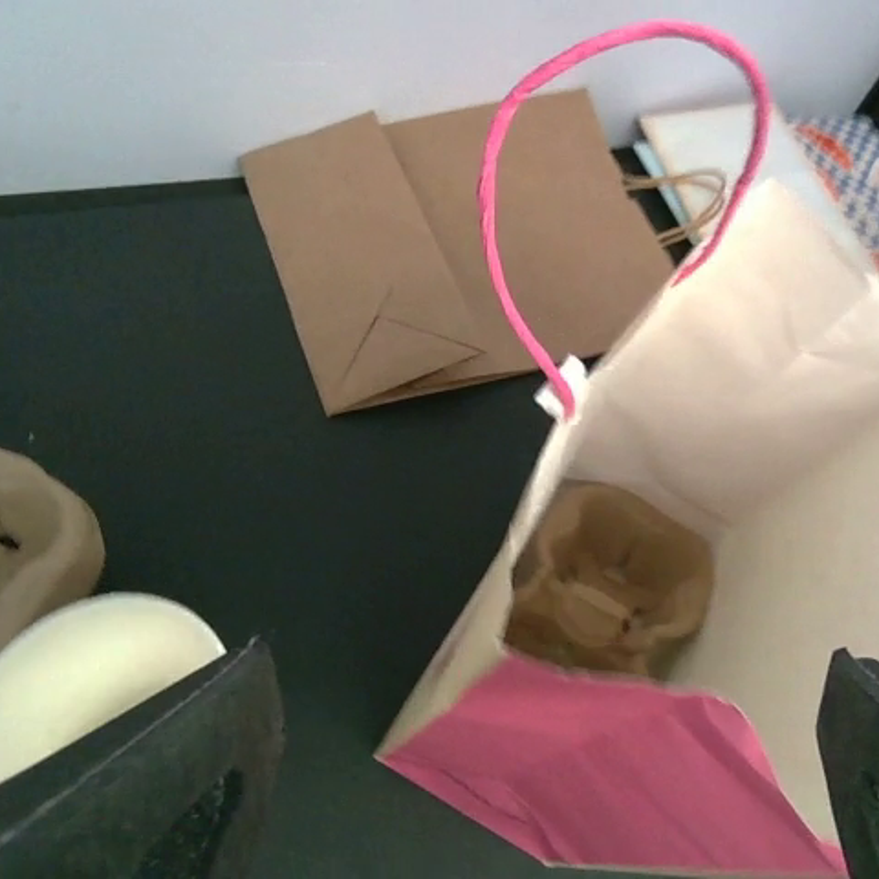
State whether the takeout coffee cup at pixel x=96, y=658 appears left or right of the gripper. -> For alignment with the takeout coffee cup at pixel x=96, y=658, the direction of travel is left.
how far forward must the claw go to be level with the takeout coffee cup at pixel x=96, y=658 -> Projected onto the approach axis, the distance from the fingertips to the takeout coffee cup at pixel x=96, y=658 comes to 12.7 cm.
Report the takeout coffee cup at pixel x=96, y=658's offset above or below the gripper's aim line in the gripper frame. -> In the gripper's own frame, the vertical correction needed to align with the takeout coffee cup at pixel x=96, y=658 is 11.2 cm down.
